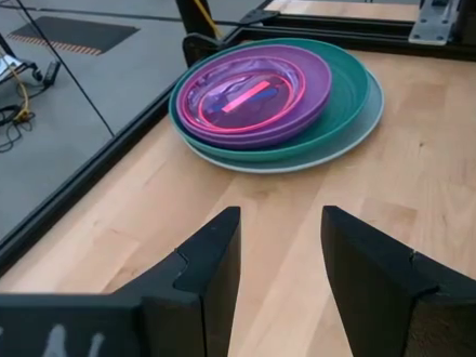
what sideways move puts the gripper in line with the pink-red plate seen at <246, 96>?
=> About 1.4 centimetres left, I think.
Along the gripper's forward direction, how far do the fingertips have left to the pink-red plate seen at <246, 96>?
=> Something like 35.3 centimetres.
